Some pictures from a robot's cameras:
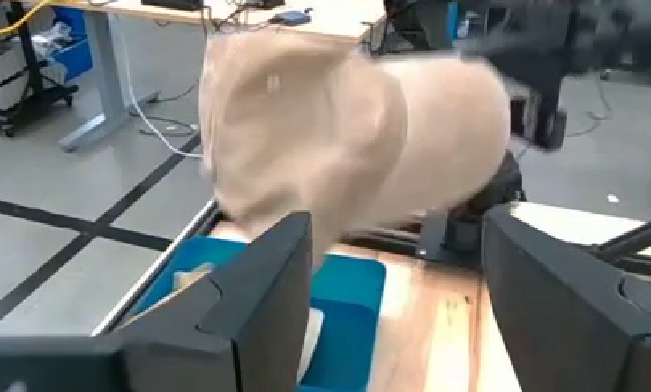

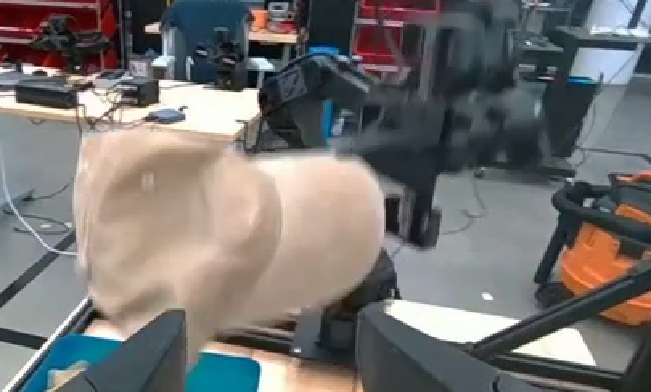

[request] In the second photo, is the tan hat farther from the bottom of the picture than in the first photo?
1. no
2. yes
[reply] 1
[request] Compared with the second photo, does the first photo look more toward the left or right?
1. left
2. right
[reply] 1
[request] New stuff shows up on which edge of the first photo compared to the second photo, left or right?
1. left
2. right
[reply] 1
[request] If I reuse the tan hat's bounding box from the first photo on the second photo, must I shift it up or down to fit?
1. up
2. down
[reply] 2
